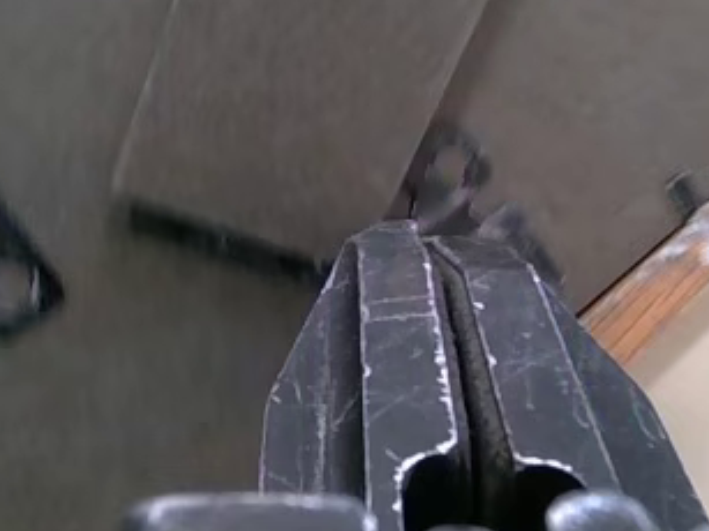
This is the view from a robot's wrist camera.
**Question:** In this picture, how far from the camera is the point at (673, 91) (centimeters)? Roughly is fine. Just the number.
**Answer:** 16

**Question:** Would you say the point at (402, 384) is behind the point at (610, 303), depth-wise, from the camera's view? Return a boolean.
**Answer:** False

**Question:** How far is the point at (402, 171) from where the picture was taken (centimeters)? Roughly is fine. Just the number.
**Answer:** 13

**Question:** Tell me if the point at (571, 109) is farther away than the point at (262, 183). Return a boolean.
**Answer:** True

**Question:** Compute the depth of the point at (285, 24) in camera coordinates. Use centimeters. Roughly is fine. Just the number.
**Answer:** 13

